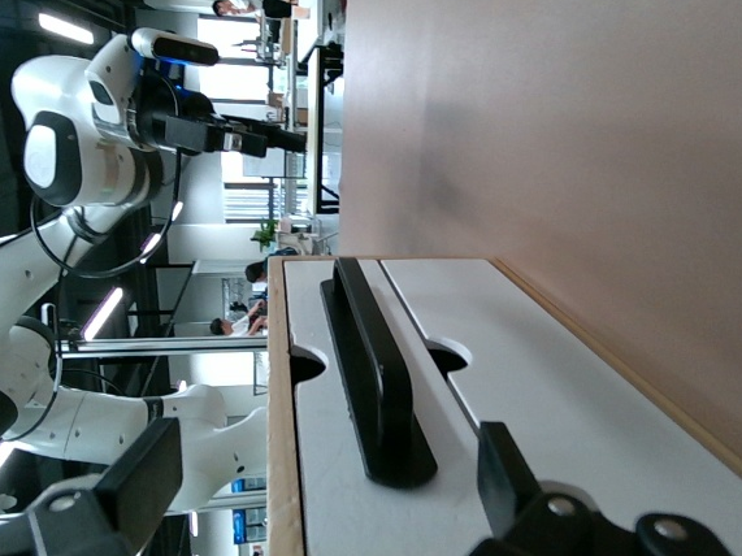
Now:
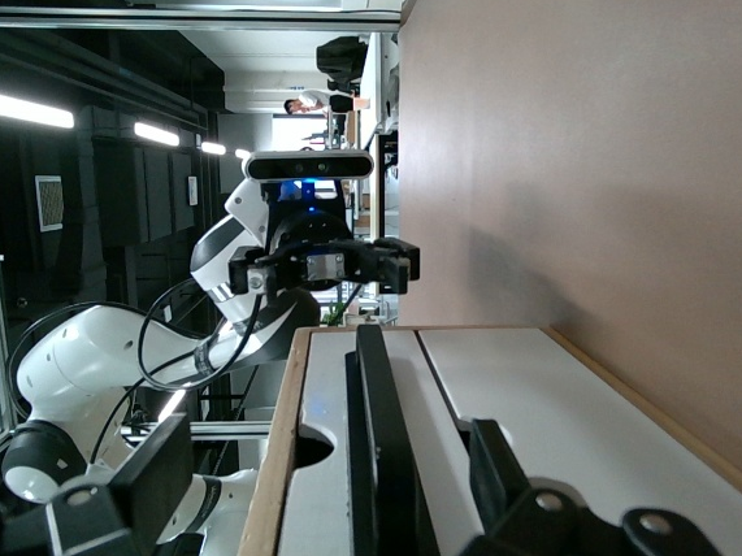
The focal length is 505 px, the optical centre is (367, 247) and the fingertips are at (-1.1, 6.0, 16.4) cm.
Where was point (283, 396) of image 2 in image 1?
[272, 321]
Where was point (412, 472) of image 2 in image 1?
[409, 384]
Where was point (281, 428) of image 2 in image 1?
[277, 349]
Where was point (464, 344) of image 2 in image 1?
[423, 274]
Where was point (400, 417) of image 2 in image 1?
[393, 340]
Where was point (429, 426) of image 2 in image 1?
[403, 346]
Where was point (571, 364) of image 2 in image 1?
[519, 295]
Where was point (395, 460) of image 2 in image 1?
[395, 375]
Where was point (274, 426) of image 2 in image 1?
[270, 347]
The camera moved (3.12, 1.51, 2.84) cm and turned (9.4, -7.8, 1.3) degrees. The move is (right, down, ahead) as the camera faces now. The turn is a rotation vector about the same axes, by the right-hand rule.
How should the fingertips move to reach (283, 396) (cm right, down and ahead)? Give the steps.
In image 1: (272, 321)
Lens distortion: small
Without the rotation = (272, 321) rotated by (-9.4, 7.8, -1.3) degrees = (342, 408)
Shift in x = 342 - 283 = 59 px
Pixels from centre = 342 - 367 = -25 px
Depth = (focal length * move right - pixels from centre * move ahead) / shift = (505 * 3.12 - (-25) * 2.84) / 59 = (1575.6 - (-71)) / 59 = 1646.6 / 59 = 27.9 cm
Right of the camera = (x - centre x) * depth / focal length = (283 - 367) * 27.9 / 505 = -4.6 cm
Down from the camera = (y - centre y) * depth / focal length = (396 - 247) * 27.9 / 505 = 8.2 cm
From the fingertips = (right, down, depth) - fingertips = (-4.6, 8.2, 27.9) - (-1.1, 6.0, 16.4) = (-3.5, 2.2, 11.5) cm
If I closed now, would that point be between the fingertips? no
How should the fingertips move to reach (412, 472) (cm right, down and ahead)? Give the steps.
In image 1: (409, 384)
Lens distortion: small
Without the rotation = (409, 384) rotated by (-9.4, 7.8, -1.3) degrees = (489, 480)
Shift in x = 489 - 412 = 77 px
Pixels from centre = 489 - 367 = 122 px
Depth = (focal length * move right - pixels from centre * move ahead) / shift = (505 * 3.12 - 122 * 2.84) / 77 = (1575.6 - 346.48) / 77 = 1229.12 / 77 = 16.0 cm
Right of the camera = (x - centre x) * depth / focal length = (412 - 367) * 16.0 / 505 = 1.4 cm
Down from the camera = (y - centre y) * depth / focal length = (472 - 247) * 16.0 / 505 = 7.1 cm
From the fingertips = (right, down, depth) - fingertips = (1.4, 7.1, 16.0) - (-1.1, 6.0, 16.4) = (2.5, 1.1, -0.4) cm
If I closed now, would that point be between the fingertips? maybe
